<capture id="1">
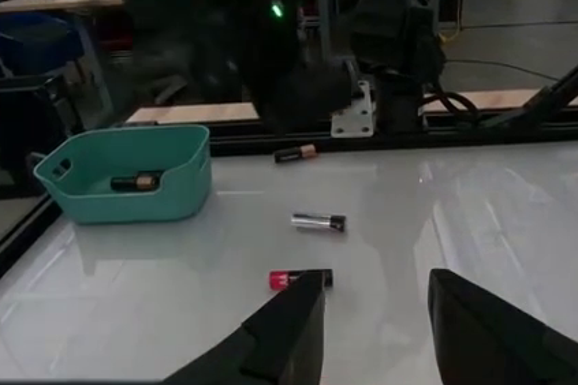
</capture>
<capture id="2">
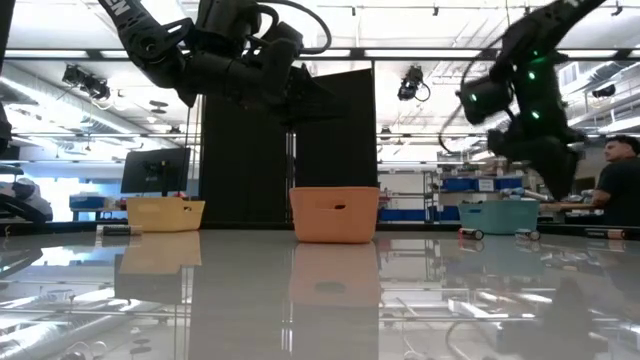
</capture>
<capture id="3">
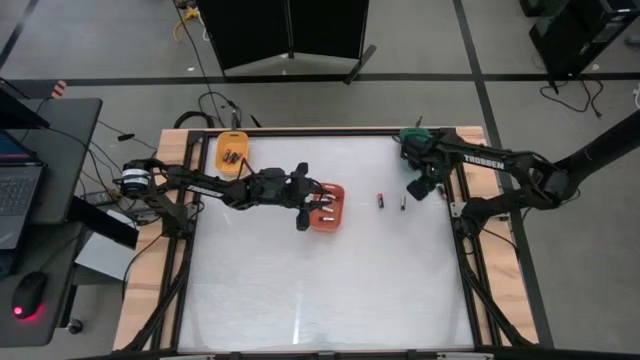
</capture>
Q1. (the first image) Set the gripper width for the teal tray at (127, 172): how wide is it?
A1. 15.6 cm

